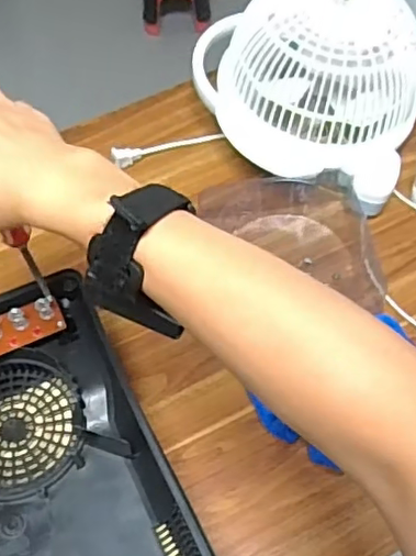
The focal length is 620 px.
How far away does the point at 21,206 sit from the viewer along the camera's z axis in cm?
35.7

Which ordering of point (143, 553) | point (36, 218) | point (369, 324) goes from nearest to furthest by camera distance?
point (369, 324) → point (36, 218) → point (143, 553)

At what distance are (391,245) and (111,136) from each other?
35.5 cm

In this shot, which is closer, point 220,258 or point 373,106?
point 220,258

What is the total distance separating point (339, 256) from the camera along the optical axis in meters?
0.671

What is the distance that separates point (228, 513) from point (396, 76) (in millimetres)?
478

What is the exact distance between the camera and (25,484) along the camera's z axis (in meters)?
0.509

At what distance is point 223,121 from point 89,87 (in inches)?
71.18

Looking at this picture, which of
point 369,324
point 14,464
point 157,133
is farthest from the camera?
point 157,133

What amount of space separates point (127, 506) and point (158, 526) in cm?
3.3

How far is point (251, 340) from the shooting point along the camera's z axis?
0.306 metres

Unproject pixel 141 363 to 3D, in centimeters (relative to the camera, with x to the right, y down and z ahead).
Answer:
(-6.5, 8.6, 60.0)

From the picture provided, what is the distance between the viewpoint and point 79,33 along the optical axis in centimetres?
239.4

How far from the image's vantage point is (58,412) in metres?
0.552

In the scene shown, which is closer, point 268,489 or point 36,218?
point 36,218

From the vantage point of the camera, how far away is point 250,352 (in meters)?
0.307

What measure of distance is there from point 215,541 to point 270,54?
0.483 m

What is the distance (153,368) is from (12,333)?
134mm

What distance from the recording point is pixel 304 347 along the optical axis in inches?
11.56

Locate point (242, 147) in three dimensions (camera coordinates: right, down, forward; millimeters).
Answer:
(38, -137, 718)

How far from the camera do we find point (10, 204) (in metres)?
0.360

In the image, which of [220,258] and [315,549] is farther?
[315,549]

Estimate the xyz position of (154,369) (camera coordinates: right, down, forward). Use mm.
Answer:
(-52, 91, 595)
